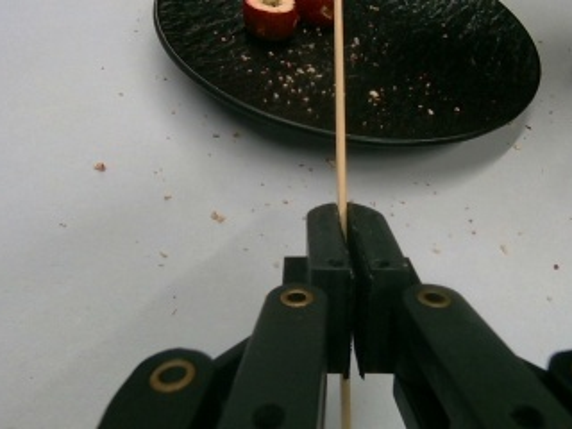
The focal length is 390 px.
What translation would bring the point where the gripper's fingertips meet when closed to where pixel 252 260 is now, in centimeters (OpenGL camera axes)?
(-2.6, -1.0, -3.0)

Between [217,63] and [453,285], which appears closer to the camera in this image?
[453,285]

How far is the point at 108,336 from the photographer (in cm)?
12.1

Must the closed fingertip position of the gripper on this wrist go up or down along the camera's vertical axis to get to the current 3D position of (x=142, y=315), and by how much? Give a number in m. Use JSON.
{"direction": "down", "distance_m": 0.026}

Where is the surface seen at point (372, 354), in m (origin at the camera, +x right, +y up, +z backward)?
(0.017, -0.028, -0.076)

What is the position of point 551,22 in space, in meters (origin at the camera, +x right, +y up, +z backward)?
(0.199, 0.144, -0.280)

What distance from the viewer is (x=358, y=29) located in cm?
22.9

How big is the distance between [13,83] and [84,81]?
31 mm

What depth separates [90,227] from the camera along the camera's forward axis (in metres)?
0.14

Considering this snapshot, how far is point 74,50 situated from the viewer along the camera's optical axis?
0.674 ft

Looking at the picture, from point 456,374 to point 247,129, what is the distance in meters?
0.15

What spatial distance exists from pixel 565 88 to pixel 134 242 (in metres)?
0.26

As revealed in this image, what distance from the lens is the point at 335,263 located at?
0.08 metres

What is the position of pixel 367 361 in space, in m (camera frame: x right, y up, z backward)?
(0.016, -0.029, -0.076)

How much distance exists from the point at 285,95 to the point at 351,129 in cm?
3.8

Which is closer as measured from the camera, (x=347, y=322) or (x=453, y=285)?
(x=347, y=322)

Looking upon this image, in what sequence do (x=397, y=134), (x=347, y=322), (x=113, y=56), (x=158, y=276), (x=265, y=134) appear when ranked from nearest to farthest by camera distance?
1. (x=347, y=322)
2. (x=158, y=276)
3. (x=397, y=134)
4. (x=265, y=134)
5. (x=113, y=56)

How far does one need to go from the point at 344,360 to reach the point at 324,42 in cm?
18.8

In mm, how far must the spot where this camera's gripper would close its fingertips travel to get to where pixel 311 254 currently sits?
32

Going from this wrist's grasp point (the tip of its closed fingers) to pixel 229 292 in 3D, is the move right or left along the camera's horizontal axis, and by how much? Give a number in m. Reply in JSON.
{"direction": "left", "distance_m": 0.034}

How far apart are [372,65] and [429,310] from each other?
6.87 inches

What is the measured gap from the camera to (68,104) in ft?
0.59

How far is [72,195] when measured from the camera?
15.1cm

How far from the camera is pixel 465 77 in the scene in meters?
0.20

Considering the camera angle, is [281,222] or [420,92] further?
[420,92]

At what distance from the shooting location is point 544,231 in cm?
16.1

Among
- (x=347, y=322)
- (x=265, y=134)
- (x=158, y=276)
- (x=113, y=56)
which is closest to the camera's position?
(x=347, y=322)
